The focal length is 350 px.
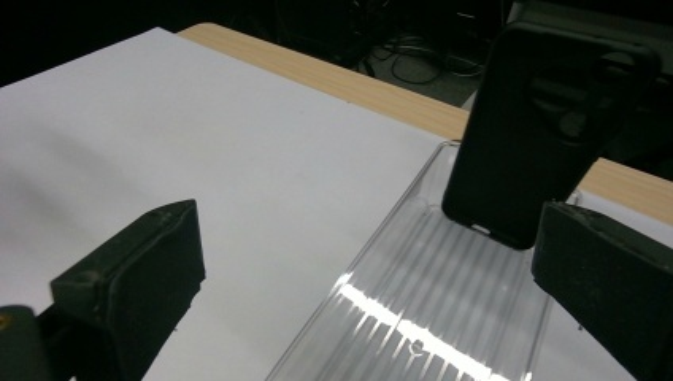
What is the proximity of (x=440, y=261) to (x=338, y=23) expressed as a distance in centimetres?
156.0

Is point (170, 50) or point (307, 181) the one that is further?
point (170, 50)

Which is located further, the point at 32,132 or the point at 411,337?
the point at 32,132

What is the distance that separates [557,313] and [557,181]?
0.323ft

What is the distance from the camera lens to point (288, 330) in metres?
0.244

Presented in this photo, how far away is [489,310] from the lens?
9.75 inches

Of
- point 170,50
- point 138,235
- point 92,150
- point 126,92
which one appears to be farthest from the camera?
point 170,50

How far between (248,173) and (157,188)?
0.089 metres

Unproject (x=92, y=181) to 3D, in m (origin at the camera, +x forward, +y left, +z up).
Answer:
(0.344, 0.244, 0.009)

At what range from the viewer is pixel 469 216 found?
0.289 metres

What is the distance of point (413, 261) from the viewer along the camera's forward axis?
278 mm

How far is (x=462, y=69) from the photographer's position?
1.736 m

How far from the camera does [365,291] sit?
0.262 m

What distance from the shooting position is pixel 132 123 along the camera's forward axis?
409 mm

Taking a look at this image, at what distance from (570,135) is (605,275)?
6.60 inches

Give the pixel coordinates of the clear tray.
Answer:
[381,334]

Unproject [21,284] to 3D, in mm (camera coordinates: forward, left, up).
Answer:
(269, 247, -74)

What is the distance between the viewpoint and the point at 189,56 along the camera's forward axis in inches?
20.45
